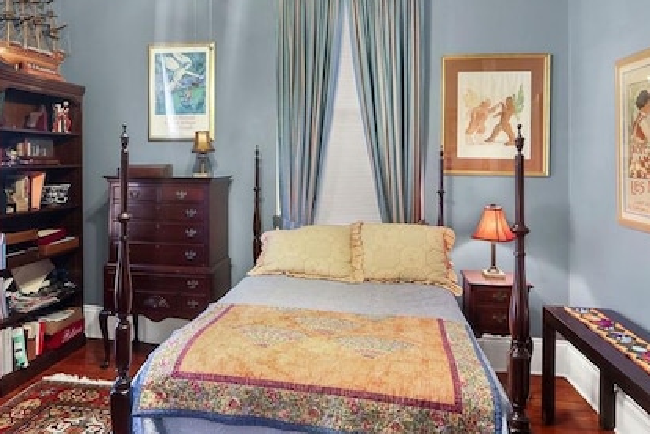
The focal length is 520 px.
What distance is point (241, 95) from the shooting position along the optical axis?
4.07m

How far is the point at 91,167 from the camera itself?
4189 millimetres

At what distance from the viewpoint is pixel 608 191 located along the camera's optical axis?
129 inches

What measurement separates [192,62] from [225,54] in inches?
11.0

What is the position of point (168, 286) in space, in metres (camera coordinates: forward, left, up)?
(3.71, 1.14, -0.51)

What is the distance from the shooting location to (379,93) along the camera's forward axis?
12.6 feet

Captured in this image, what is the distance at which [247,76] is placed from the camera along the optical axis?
13.3 ft

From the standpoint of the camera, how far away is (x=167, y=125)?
413cm

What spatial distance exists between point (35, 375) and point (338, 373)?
2.63m

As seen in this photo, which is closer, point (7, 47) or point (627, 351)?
point (627, 351)

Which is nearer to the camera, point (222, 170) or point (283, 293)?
point (283, 293)

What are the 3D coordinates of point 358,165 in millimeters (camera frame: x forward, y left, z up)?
(3996, -244, 392)

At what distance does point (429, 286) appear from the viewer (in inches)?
128

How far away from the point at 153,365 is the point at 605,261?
2704 mm

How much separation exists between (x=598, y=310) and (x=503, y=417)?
1651 millimetres

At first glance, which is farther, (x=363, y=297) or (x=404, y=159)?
(x=404, y=159)

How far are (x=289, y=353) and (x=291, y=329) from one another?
0.28 m

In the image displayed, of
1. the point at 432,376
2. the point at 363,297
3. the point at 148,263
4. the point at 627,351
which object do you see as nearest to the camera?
the point at 432,376

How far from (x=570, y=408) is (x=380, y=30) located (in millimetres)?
2770

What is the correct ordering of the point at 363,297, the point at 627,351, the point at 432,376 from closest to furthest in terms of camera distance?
the point at 432,376 < the point at 627,351 < the point at 363,297

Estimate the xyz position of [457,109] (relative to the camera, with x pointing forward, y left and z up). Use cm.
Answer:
(391, -96, 79)

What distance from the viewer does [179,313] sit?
12.2ft

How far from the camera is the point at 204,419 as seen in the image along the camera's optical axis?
1935 mm
